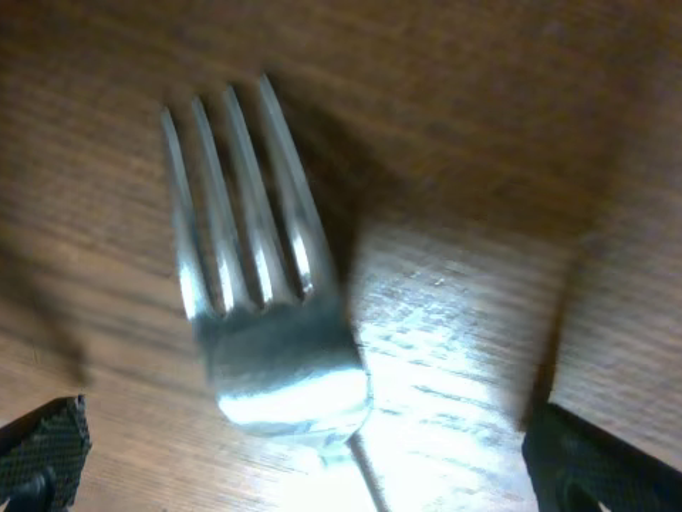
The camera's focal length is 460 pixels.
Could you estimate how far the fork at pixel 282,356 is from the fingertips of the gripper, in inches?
0.7 inches

